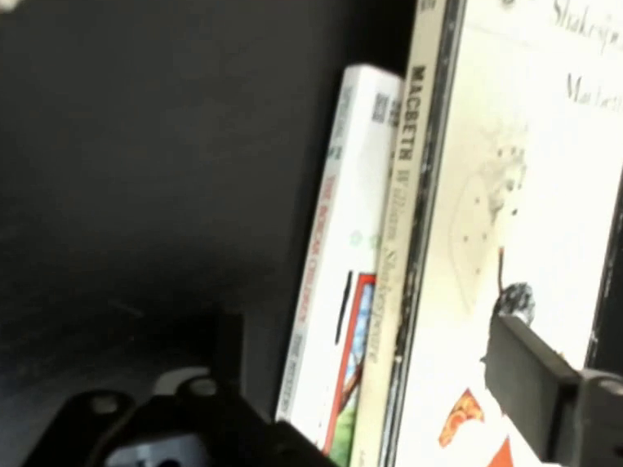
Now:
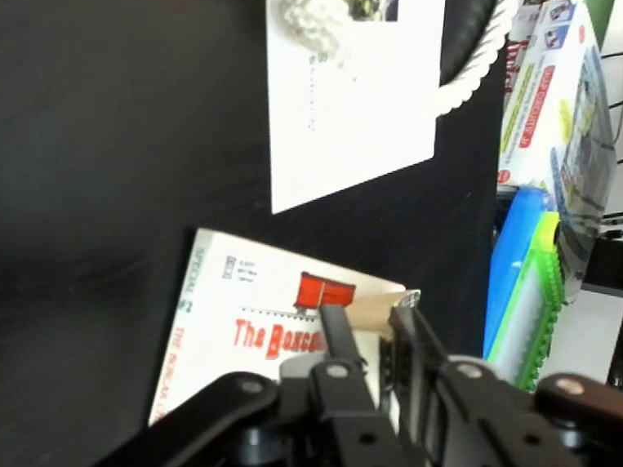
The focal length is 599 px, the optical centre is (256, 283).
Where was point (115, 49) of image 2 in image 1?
out of view
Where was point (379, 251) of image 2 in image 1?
hidden
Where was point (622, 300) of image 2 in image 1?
out of view
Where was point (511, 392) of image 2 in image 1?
on the gripper
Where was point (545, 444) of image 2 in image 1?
on the gripper
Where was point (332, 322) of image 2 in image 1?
moved
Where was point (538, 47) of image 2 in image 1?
out of view
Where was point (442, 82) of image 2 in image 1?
out of view
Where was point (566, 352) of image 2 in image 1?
out of view
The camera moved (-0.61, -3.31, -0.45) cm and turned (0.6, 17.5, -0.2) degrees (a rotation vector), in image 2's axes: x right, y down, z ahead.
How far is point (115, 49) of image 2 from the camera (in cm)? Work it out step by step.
Match in image 1: out of view, so can't triangulate
Depth ≈ 14.3 cm
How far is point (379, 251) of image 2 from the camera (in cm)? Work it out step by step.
Match in image 1: hidden, so can't triangulate
Depth ≈ 27.2 cm
